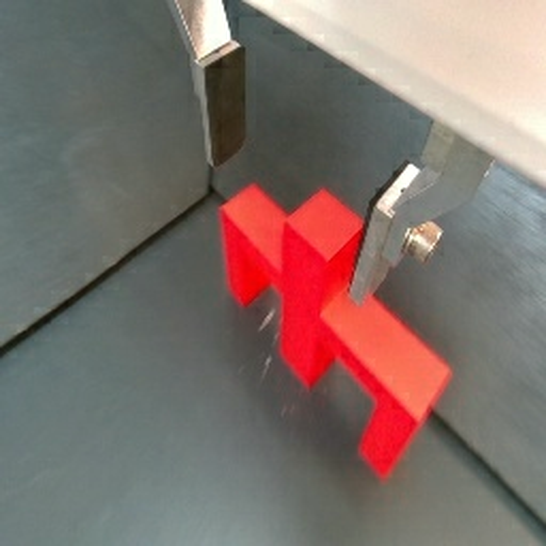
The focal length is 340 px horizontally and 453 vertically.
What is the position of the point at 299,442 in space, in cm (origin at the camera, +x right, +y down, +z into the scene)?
(2.2, 8.2, 21.9)

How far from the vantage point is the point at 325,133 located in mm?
272

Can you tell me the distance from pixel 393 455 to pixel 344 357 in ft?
0.165

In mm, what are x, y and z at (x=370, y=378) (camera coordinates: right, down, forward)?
(54, 40, 173)

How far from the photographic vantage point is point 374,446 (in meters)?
0.200

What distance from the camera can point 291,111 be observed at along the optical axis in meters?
0.290

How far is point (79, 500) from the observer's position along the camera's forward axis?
202mm

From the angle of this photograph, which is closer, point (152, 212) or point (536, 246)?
point (536, 246)

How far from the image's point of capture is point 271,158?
0.986 feet

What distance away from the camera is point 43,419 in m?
0.227

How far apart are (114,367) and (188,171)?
15.3cm

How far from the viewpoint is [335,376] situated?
0.797ft

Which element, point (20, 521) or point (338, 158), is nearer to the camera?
point (20, 521)

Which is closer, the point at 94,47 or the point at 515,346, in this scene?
the point at 515,346

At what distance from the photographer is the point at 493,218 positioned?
0.209 meters

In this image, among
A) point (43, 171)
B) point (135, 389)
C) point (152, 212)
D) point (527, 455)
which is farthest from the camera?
point (152, 212)

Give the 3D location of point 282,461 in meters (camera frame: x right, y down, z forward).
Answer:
(0.010, 0.090, 0.213)

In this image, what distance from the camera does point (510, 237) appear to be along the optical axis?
204 millimetres

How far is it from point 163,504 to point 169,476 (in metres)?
0.012

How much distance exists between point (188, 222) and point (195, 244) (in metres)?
0.024

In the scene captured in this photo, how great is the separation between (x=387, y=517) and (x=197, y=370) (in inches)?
5.64

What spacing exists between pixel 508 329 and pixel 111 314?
0.281 metres

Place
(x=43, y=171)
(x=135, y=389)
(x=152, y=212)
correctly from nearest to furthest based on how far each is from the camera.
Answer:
(x=135, y=389)
(x=43, y=171)
(x=152, y=212)
